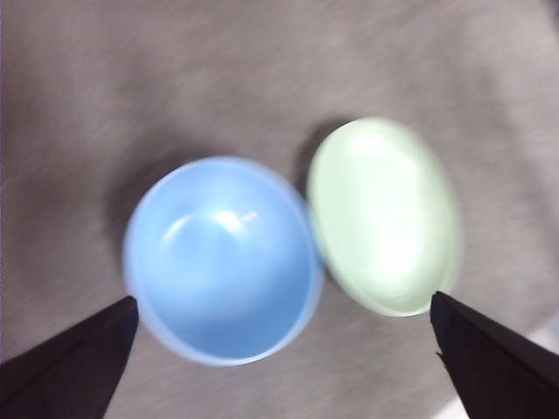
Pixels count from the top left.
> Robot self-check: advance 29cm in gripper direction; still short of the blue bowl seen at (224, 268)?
No
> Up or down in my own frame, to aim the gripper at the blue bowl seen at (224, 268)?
Down
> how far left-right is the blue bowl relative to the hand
5.0cm to the left
